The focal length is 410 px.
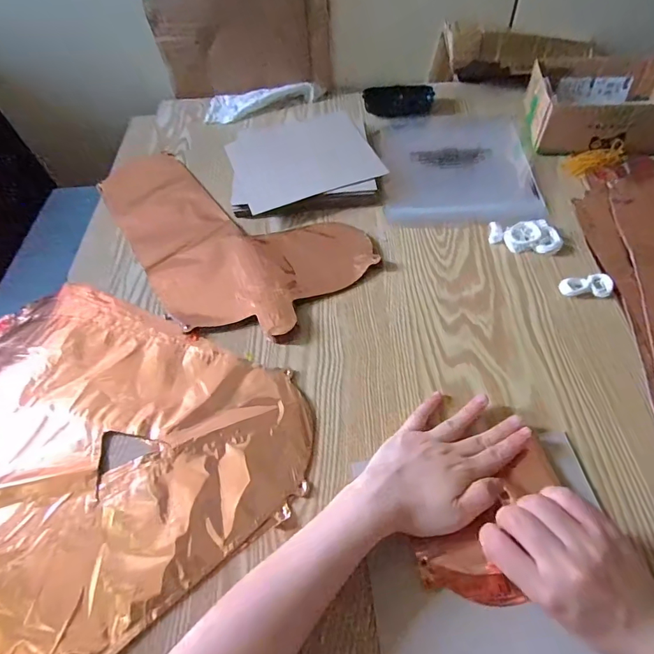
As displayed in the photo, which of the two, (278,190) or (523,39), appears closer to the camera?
(278,190)

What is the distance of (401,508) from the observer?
11.97 inches

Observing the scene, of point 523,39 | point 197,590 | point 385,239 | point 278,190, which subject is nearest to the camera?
point 197,590

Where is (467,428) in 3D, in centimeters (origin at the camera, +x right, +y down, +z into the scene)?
(12.6, 9.0, 36.8)

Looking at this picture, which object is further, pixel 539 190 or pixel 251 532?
pixel 539 190

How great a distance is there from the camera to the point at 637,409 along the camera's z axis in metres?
0.376

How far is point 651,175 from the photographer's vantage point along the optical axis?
54.8cm

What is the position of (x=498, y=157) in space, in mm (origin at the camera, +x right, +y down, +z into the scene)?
(247, -244, 591)

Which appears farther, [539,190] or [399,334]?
[539,190]

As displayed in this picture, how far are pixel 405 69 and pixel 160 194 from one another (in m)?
0.472

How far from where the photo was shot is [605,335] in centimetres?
42.4

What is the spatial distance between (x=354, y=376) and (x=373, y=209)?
247 millimetres

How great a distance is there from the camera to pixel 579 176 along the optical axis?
0.552 metres

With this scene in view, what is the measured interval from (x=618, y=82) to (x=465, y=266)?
0.403 metres

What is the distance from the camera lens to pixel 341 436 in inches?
15.21

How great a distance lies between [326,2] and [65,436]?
0.700 m

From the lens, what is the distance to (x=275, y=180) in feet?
1.913

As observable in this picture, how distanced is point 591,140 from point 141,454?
2.217 ft

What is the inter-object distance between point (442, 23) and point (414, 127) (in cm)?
19.2

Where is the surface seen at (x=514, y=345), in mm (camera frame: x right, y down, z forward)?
(194, 19, 425)

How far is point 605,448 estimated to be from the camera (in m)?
0.363

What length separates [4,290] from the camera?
22.84 inches

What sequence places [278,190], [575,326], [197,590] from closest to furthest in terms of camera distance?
[197,590], [575,326], [278,190]
